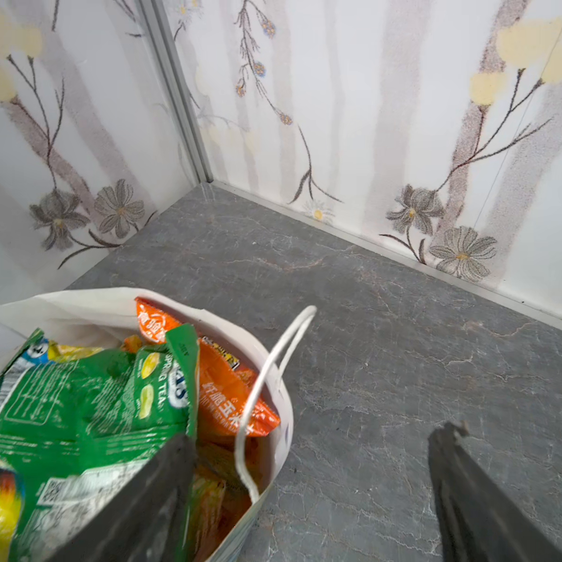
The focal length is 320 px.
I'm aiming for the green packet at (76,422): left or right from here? left
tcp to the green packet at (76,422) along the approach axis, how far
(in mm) around 74 mm
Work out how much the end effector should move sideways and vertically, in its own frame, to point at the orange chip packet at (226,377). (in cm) left: 5.5 cm, down: 7.5 cm
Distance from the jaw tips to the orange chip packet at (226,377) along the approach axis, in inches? around 4.2 in
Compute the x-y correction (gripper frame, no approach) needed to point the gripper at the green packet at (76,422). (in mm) left: 140 mm, down: 78 mm
